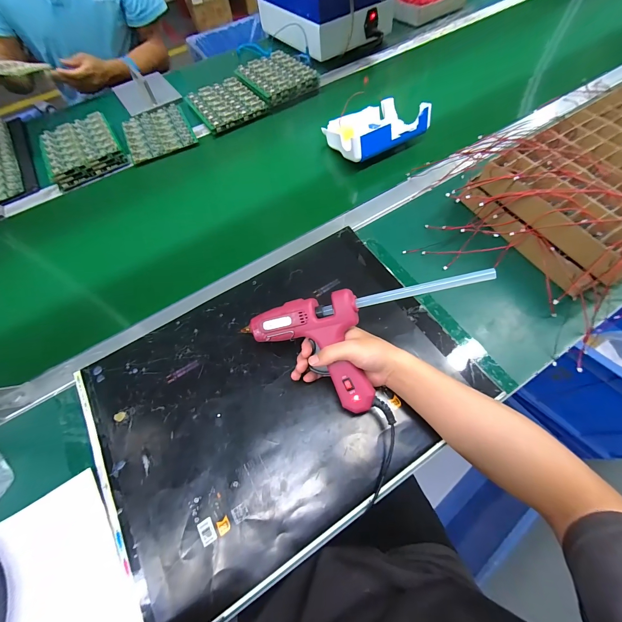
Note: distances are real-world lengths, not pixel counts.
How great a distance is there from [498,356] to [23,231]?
3.264 ft

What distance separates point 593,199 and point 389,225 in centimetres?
28.3

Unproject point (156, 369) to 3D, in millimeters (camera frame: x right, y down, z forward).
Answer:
(-229, 86, 424)

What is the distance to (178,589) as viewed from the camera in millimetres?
310

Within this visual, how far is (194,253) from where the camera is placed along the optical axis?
3.245ft

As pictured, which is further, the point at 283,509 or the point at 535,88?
the point at 535,88

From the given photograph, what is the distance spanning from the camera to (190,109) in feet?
2.34

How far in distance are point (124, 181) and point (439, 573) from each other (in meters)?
1.06

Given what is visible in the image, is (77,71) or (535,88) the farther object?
(535,88)

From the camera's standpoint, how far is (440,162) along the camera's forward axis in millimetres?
572

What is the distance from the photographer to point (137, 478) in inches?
14.17

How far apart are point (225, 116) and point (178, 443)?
680 millimetres

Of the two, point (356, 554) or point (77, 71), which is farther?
point (77, 71)

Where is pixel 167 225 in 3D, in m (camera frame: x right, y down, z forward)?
(-0.463, -0.275, 0.923)

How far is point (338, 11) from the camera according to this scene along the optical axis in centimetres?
64.6

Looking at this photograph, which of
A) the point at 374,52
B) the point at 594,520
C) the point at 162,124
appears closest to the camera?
the point at 594,520

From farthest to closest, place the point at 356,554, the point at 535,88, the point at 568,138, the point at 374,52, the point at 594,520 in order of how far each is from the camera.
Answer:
the point at 535,88
the point at 374,52
the point at 568,138
the point at 356,554
the point at 594,520

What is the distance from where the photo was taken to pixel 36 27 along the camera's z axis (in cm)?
78.1

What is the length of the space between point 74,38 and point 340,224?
3.235ft

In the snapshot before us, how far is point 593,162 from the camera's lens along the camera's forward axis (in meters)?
0.43

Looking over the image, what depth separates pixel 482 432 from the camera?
32.1 centimetres

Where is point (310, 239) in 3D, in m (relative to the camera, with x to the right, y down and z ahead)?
(-0.002, -0.127, 0.508)

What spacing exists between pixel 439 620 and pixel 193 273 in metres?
1.01
